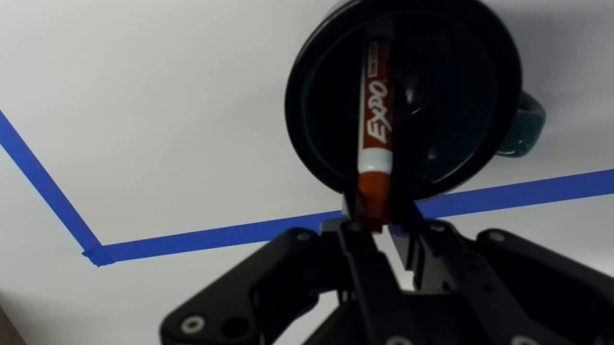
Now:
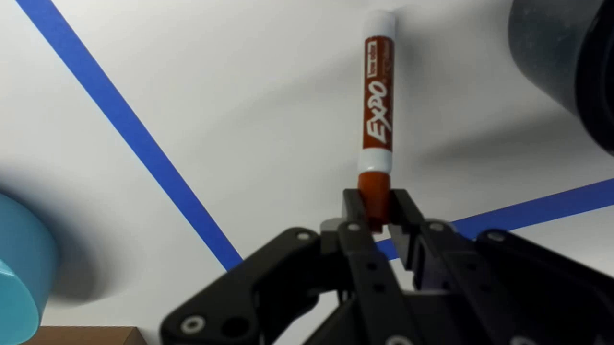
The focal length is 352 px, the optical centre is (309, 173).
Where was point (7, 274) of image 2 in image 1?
out of view
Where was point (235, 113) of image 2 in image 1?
[75, 90]
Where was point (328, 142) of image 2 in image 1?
[165, 132]
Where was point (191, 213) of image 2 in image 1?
[35, 178]
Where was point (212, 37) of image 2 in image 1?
[48, 15]
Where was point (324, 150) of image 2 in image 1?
[161, 138]
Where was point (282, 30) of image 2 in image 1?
[116, 22]
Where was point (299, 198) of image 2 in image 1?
[141, 179]
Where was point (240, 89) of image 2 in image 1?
[79, 69]
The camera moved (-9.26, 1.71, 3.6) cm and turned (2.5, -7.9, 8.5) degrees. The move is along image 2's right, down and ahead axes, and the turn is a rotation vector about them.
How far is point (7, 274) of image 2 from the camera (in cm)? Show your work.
In image 1: out of view, so can't triangulate
Depth: about 38.0 cm
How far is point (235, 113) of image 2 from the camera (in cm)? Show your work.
In image 1: (75, 90)
Lens distortion: small
Without the rotation = (75, 90) rotated by (-2.5, 7.9, -8.5) degrees = (133, 141)
Shift in x = 133 - 235 = -102 px
Pixels from centre = 133 - 309 = -176 px
Depth = (focal length * move right - pixels from centre * move ahead) / shift = (352 * (-9.26) - (-176) * 3.6) / (-102) = (-3259.52 - (-633.6)) / (-102) = -2625.92 / (-102) = 25.7 cm
